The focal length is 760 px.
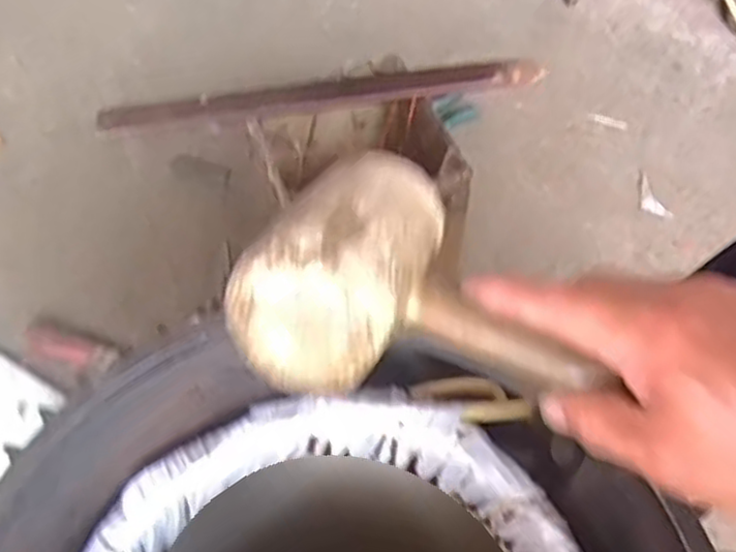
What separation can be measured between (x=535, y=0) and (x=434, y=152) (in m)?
0.63

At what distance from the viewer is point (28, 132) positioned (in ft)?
3.61

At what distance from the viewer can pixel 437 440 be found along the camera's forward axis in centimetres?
46.4

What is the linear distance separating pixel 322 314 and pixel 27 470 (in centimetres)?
18.4

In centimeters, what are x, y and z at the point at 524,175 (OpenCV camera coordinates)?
(21.8, -14.0, 105.8)

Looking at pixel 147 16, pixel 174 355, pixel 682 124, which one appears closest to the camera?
pixel 174 355

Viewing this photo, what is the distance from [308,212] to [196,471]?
8.42 inches

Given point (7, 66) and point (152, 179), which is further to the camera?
point (7, 66)

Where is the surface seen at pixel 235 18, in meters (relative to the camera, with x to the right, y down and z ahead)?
(-0.217, -0.422, 1.244)

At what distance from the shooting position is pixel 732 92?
3.774 feet

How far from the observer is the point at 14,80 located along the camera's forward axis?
3.793ft

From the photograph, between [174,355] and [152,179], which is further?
[152,179]

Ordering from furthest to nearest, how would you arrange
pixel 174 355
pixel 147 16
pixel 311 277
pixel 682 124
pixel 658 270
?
1. pixel 147 16
2. pixel 682 124
3. pixel 658 270
4. pixel 174 355
5. pixel 311 277

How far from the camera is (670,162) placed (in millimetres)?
1065

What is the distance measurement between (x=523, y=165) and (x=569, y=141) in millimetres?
82

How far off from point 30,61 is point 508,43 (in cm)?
75.2

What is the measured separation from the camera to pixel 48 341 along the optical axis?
885mm

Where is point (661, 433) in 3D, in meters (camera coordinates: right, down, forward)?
(0.106, 0.057, 0.274)

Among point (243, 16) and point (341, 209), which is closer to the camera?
point (341, 209)

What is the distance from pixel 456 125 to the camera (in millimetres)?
1080

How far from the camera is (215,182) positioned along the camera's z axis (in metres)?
1.04

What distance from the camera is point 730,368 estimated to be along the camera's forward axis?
0.26 meters

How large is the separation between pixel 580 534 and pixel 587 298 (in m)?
0.21
